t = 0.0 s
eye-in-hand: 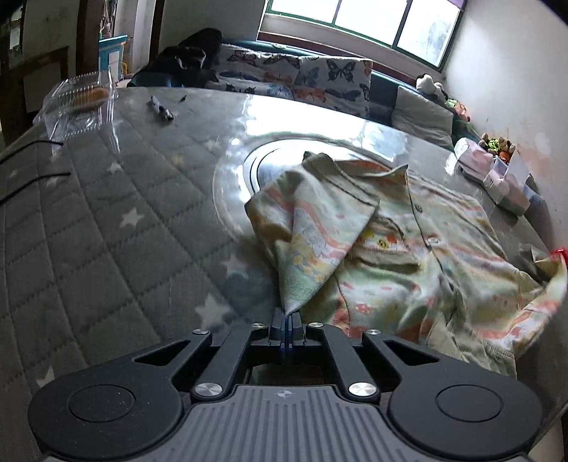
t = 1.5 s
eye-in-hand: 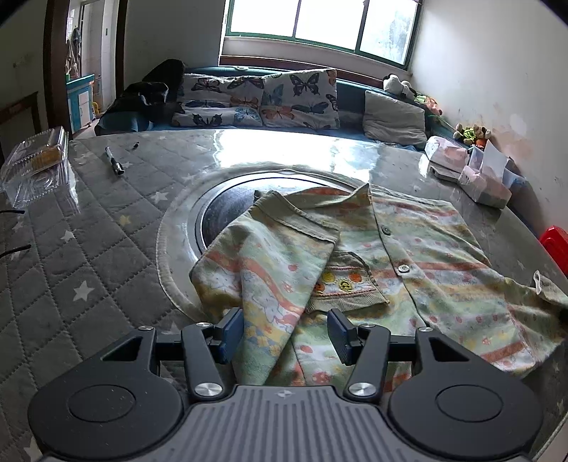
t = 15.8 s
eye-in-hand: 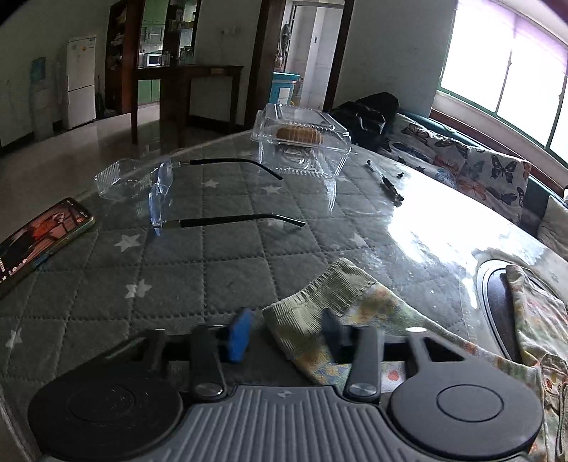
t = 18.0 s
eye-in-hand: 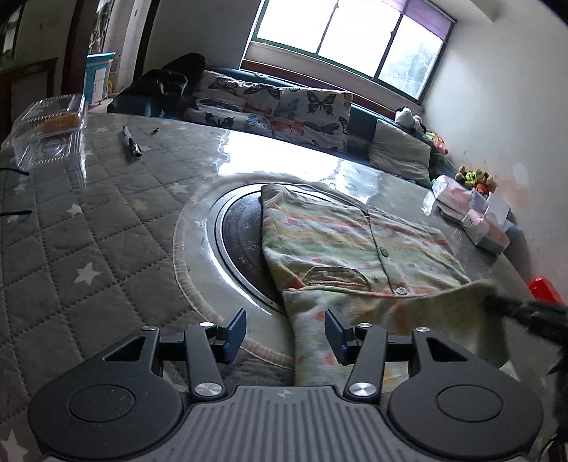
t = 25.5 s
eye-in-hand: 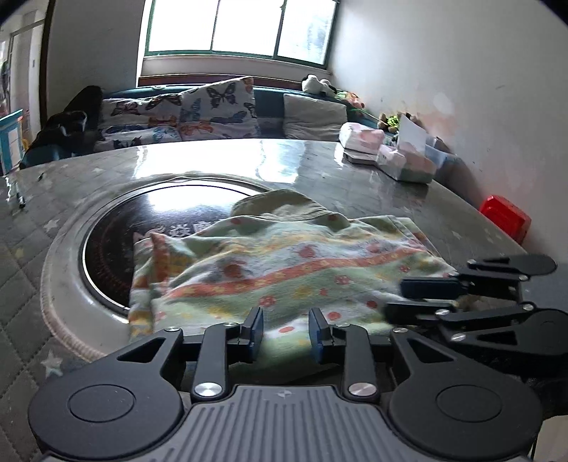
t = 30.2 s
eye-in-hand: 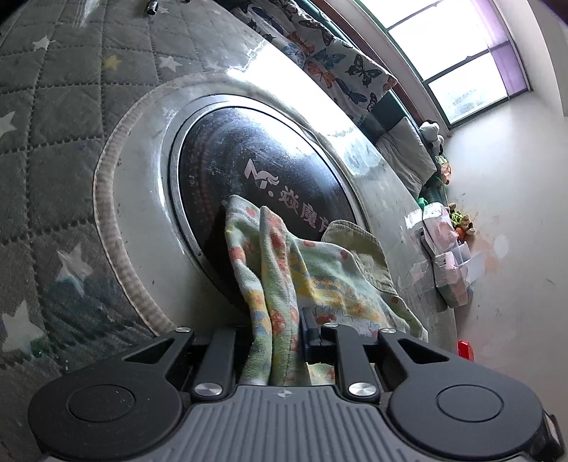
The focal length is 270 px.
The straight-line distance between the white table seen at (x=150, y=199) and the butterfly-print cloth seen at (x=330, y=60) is 176.7 cm.
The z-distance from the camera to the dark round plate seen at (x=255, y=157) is 22.7 cm.
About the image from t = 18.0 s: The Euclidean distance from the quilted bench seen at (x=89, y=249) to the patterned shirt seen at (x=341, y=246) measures 27.4 cm.
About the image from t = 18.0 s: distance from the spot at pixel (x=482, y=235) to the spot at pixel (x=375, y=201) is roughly 28.7 cm
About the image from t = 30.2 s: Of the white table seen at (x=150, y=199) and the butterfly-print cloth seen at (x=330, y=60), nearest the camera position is the white table.
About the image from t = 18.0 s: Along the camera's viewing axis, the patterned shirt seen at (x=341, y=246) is 31.5 cm out.
